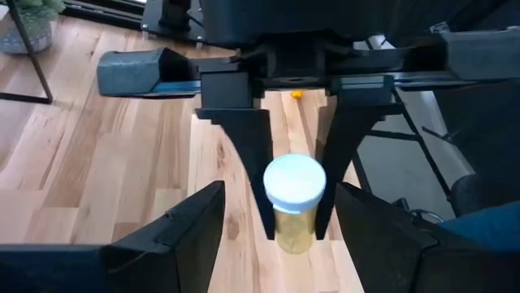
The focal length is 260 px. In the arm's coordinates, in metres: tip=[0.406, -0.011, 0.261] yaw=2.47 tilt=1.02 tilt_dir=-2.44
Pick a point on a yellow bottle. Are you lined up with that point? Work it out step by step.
Yellow bottle: pixel (294, 206)
Where the gripper would land if lowered straight down: (285, 194)
Error right in the image ≈ 0.003 m
Error up in the image ≈ -0.005 m
Image right, in the arm's axes = (cos(yaw), sin(yaw)) = (cos(2.47), sin(2.47)) = (-0.783, 0.622)
Image up, in the arm's axes = (-sin(yaw), cos(yaw)) = (-0.622, -0.783)
Move = error right * image right + error up * image up = 0.003 * (-0.783, 0.622) + (-0.005) * (-0.622, -0.783) = (0.001, 0.006) m
Goal = tip + move = (0.406, -0.011) + (0.001, 0.006) = (0.407, -0.005) m
Distance to move = sqrt(0.001^2 + 0.006^2) = 0.006 m
Lined up (within 0.02 m)? 0.006 < 0.02, so yes
